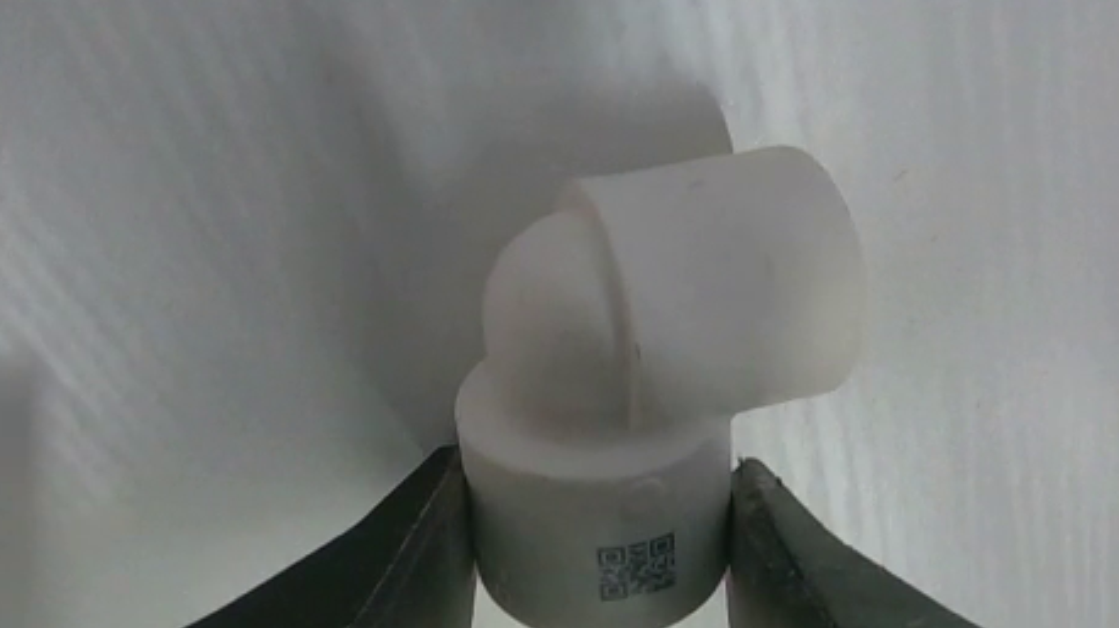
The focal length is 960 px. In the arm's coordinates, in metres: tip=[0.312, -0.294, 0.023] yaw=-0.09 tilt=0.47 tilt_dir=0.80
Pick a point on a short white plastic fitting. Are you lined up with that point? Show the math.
Short white plastic fitting: at (685, 296)
Going straight down, the gripper lands at: (597, 483)
Error right in the picture ~ 0.004 m
Error up in the picture ~ 0.041 m
Picture right, in the arm's axes = (cos(yaw), sin(yaw)) = (cos(-0.09), sin(-0.09)) = (0.996, -0.090)
Picture up, in the arm's axes = (-sin(yaw), cos(yaw)) = (0.090, 0.996)
Move = error right * picture right + error up * picture up = 0.004 * (0.996, -0.090) + 0.041 * (0.090, 0.996) = (0.008, 0.040) m
New position = tip + move = (0.312, -0.294) + (0.008, 0.040) = (0.320, -0.254) m
Distance to move = sqrt(0.008**2 + 0.040**2) = 0.041 m
Lined up (within 0.02 m)? 0.041 >= 0.02, so no
